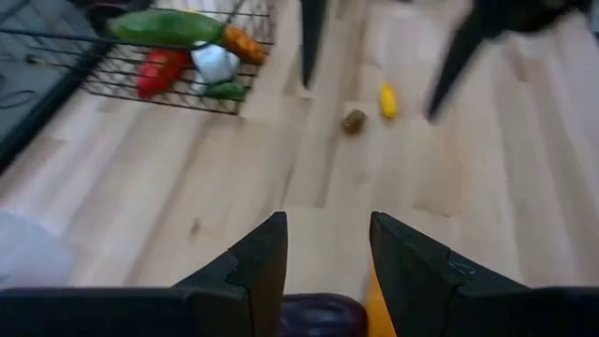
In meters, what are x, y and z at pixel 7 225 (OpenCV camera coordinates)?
(-0.282, 0.051, 0.287)

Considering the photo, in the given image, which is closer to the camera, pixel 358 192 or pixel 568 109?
pixel 358 192

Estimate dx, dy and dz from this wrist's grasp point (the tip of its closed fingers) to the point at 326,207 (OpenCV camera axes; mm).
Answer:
(14, 18, 201)

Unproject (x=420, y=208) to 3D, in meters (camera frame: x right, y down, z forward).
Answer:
(0.117, 0.037, 0.299)

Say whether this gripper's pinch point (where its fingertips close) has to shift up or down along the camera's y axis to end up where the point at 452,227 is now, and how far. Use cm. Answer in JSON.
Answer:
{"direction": "down", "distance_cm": 3.4}

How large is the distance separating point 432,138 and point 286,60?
237mm

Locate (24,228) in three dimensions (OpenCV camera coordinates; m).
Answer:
(-0.273, 0.057, 0.295)

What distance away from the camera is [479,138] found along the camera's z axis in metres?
0.338

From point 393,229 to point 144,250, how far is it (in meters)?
0.290

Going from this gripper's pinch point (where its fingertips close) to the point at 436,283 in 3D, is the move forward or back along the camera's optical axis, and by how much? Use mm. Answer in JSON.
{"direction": "back", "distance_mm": 47}

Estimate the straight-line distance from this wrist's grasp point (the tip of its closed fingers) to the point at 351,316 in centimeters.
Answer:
14.7

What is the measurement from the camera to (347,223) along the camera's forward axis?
0.981 feet

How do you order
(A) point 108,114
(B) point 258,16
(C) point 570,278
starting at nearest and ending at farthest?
(C) point 570,278
(A) point 108,114
(B) point 258,16

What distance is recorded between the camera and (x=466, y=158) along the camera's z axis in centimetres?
32.6

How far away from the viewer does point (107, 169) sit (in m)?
0.366

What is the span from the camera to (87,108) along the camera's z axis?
16.99 inches

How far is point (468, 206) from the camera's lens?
0.296m

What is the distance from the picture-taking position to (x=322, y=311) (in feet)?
0.740

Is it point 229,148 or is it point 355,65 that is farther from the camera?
point 355,65

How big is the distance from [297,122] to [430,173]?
16.7 centimetres

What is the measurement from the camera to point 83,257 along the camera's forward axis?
1.001ft

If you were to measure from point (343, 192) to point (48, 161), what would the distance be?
37.6 cm

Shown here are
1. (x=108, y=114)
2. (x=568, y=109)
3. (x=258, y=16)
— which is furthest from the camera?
(x=258, y=16)

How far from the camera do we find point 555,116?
1.129 feet

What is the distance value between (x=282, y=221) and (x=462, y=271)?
0.180ft

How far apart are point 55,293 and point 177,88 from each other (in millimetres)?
447
